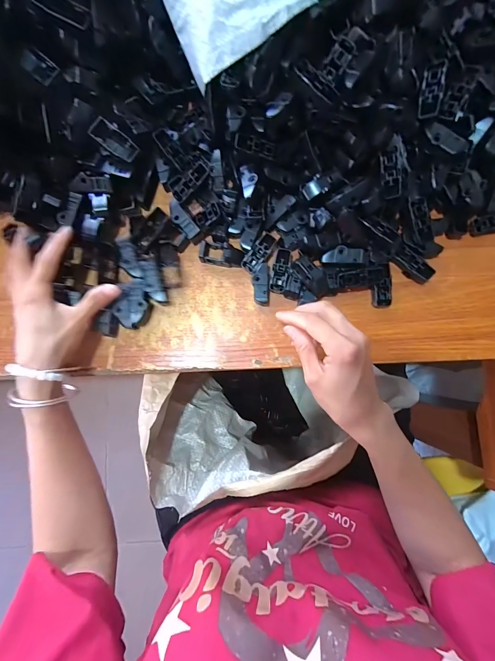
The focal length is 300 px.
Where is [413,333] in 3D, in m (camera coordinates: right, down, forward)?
(0.186, 0.003, 0.337)

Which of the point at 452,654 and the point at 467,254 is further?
the point at 467,254

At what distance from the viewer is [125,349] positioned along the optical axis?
338 mm

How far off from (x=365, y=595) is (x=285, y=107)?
18.49 inches

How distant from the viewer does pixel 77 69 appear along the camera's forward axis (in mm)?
304

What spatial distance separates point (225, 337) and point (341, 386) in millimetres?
141

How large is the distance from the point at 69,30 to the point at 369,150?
318mm

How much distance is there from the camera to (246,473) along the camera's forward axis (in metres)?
0.373

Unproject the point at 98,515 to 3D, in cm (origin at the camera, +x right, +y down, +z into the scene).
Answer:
(-15.6, 19.4, 31.3)

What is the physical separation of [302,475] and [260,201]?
0.314 m

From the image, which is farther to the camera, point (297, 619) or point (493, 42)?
point (493, 42)

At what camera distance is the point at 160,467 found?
39.6cm

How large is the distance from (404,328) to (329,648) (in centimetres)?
28.1

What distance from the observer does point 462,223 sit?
0.334 meters

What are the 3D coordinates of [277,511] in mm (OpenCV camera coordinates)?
(32, 195, 325)

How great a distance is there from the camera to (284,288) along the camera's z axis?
1.092ft

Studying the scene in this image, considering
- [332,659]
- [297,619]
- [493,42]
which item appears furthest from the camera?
[493,42]

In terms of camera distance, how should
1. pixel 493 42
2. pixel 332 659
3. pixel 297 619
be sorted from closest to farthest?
pixel 332 659, pixel 297 619, pixel 493 42

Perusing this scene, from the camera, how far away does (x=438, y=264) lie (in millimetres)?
350

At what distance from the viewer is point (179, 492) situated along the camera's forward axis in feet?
1.292

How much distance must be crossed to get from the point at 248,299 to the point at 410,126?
0.234 metres

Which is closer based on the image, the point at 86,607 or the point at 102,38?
the point at 86,607

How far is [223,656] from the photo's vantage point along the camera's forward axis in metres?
0.192
